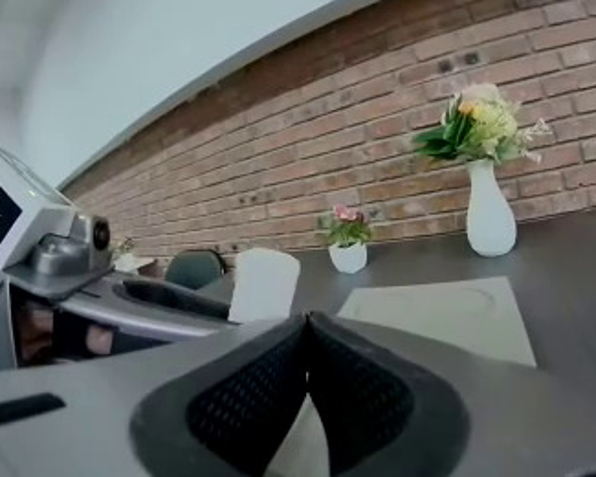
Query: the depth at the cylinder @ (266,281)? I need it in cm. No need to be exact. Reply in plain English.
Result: Relative to the camera, the cylinder @ (266,281) sits at a depth of 16 cm.
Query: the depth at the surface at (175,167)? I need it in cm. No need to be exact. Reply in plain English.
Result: Relative to the camera, the surface at (175,167) sits at a depth of 119 cm.
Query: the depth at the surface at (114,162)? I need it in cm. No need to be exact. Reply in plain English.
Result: Relative to the camera, the surface at (114,162) sits at a depth of 149 cm.
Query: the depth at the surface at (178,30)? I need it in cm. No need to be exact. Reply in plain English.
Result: Relative to the camera, the surface at (178,30) sits at a depth of 77 cm.
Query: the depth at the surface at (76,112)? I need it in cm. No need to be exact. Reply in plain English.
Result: Relative to the camera, the surface at (76,112) sits at a depth of 133 cm.
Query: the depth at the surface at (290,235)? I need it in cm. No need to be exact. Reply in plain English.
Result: Relative to the camera, the surface at (290,235) sits at a depth of 98 cm.
